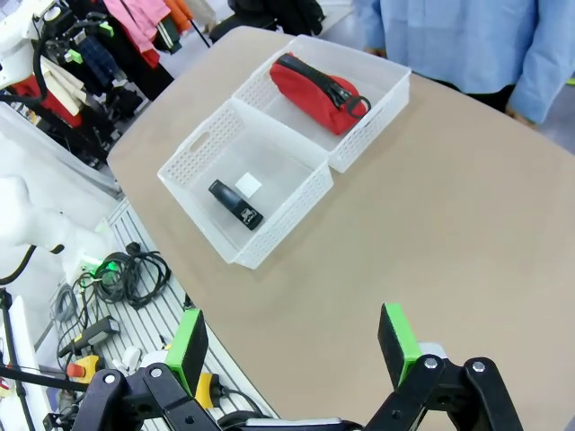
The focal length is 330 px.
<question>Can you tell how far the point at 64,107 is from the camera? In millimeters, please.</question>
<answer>1514 millimeters</answer>
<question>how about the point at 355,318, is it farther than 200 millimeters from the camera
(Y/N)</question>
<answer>Y</answer>
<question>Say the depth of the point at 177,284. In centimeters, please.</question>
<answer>75.1 centimeters</answer>
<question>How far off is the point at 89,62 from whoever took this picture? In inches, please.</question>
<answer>55.8 inches</answer>
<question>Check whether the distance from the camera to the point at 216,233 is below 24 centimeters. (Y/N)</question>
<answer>N</answer>
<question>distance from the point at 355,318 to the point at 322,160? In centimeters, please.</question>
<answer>23.7 centimeters</answer>
